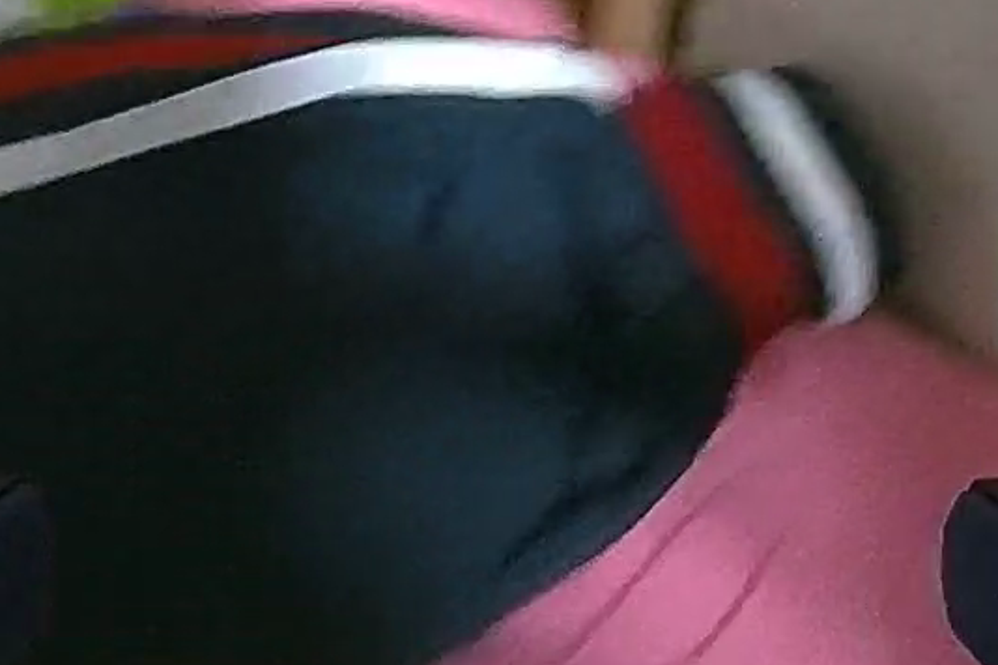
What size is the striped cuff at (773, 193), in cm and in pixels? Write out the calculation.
Actual span ≈ 5.2 cm
Edges: (717, 78), (835, 319)
Span in pixels = √((835 − 717)² + (319 − 78)²) = 268 px
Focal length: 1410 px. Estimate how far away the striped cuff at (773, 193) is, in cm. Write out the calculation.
Depth = focal length × actual span ÷ span in pixels = 1410 × 5.2 ÷ 268 = 27.4 cm
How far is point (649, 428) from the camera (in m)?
0.254
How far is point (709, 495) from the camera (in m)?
0.250
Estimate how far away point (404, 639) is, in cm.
22.8
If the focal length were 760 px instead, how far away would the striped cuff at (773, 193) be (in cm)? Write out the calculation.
Depth = focal length × actual span ÷ span in pixels = 760 × 5.2 ÷ 268 = 14.7 cm
